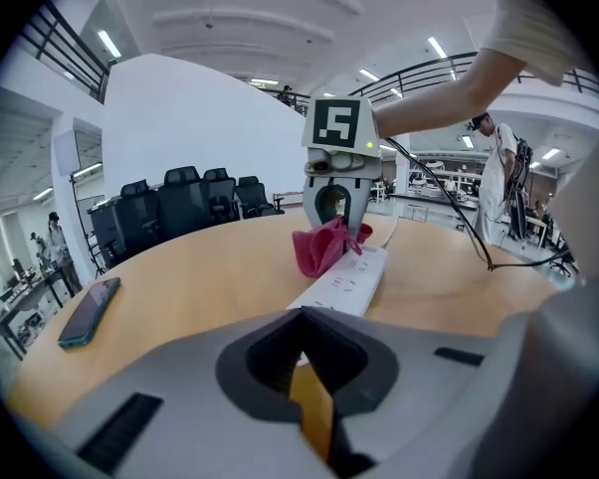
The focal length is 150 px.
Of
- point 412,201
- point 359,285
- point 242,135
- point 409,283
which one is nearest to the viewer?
point 359,285

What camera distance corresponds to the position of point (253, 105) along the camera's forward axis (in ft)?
7.05

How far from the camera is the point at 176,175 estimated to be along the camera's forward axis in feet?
3.97

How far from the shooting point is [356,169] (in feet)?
0.57

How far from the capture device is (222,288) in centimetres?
20.1

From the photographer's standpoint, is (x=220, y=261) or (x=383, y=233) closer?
(x=220, y=261)

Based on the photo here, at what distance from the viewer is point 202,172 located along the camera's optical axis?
212.1 centimetres

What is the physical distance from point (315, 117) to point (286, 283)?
0.22m

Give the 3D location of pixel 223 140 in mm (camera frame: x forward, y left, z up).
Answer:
(2128, 1311, 1688)

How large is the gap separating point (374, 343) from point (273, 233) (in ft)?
1.25

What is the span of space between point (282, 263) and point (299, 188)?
3.09m

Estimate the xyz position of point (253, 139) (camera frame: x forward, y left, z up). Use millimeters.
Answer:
(2374, 852, 1826)

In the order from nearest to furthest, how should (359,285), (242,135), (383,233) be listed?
(359,285)
(383,233)
(242,135)

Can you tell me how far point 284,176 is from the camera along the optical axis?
2880 mm

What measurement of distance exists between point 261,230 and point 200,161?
8.336 feet

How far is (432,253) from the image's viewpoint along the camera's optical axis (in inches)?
9.66

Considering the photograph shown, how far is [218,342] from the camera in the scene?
0.214 feet

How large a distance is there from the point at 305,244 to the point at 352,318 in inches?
4.21

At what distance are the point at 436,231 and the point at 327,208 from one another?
39.4cm

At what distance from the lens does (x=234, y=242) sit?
365 mm

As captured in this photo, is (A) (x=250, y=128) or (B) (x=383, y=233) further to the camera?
(A) (x=250, y=128)

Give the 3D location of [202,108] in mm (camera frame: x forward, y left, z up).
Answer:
(1756, 1639, 2179)

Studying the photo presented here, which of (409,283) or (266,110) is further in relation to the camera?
(266,110)
